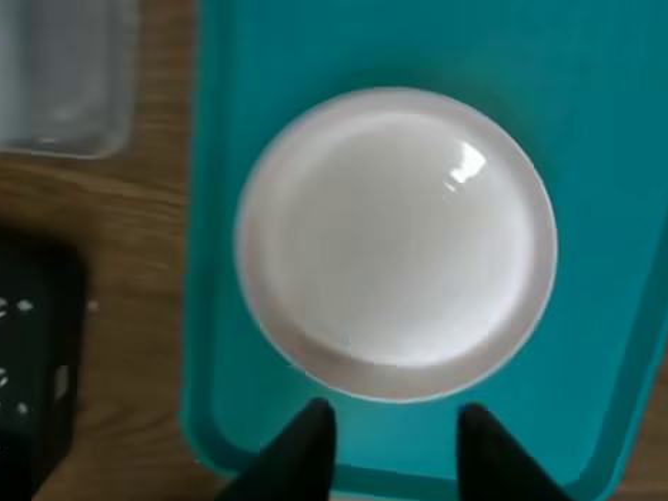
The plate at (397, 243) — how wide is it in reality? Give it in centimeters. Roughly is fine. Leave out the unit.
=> 19
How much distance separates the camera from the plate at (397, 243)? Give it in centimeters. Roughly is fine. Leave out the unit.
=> 29
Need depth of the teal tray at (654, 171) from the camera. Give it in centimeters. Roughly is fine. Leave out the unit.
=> 28
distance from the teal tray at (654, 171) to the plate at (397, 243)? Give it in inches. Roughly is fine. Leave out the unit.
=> 6
